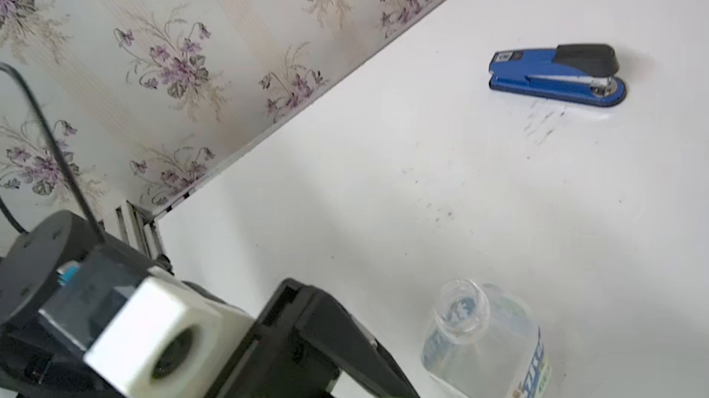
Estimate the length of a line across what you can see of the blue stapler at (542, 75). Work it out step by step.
Actual size ~ 14.0 cm
Opposite edges: (491, 75), (615, 75)
Size in pixels = 615 - 491 = 124 px
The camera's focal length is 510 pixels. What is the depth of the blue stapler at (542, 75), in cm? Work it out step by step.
Depth = focal length * actual size / size in pixels = 510 * 14.0 / 124 = 57.6 cm
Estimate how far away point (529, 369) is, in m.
0.302
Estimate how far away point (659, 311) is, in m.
0.420
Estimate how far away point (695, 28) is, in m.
0.585
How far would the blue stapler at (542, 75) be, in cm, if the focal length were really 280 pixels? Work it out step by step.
Depth = focal length * actual size / size in pixels = 280 * 14.0 / 124 = 31.6 cm
